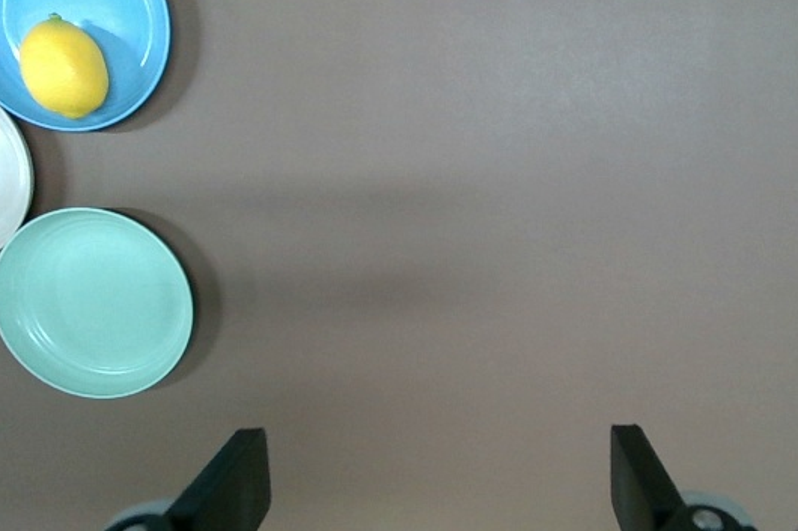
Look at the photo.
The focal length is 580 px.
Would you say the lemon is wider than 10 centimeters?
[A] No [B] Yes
[A] No
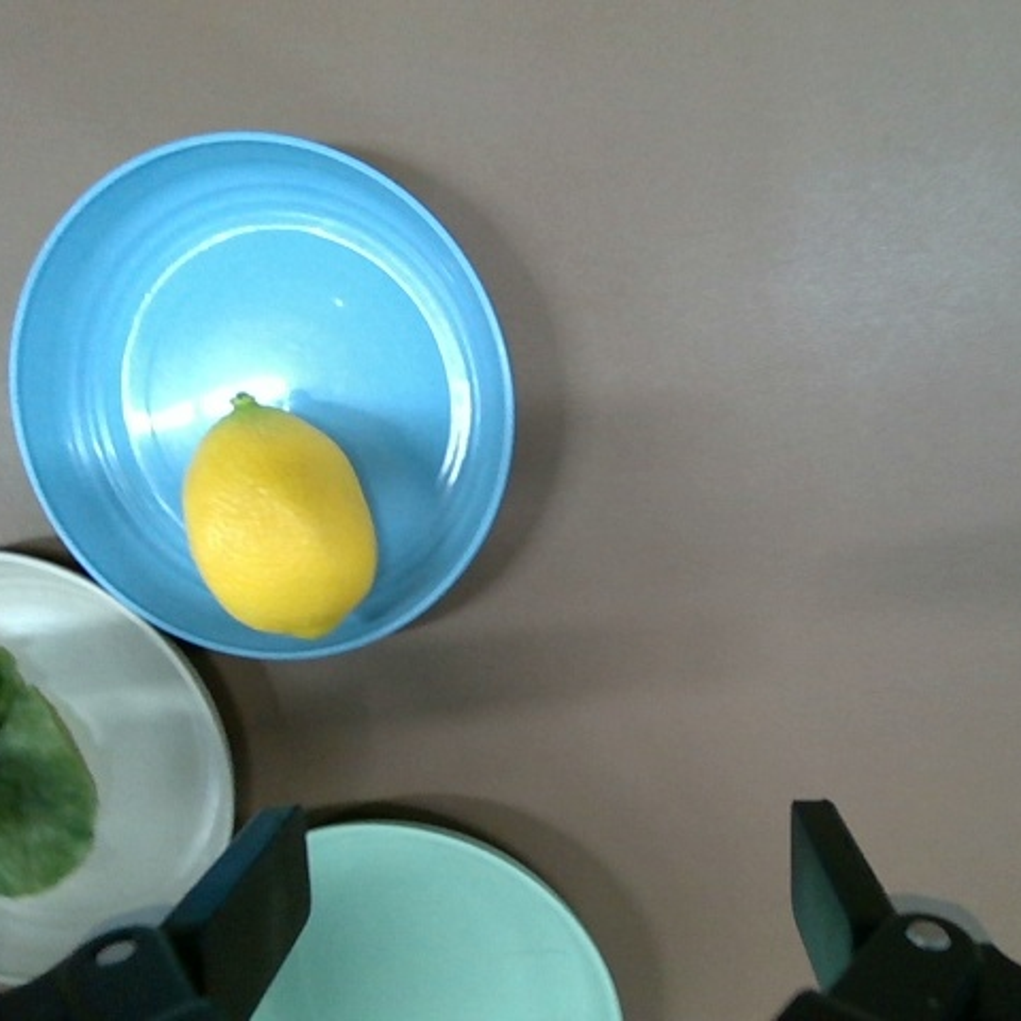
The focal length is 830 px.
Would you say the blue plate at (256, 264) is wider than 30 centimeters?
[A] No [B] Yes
[A] No
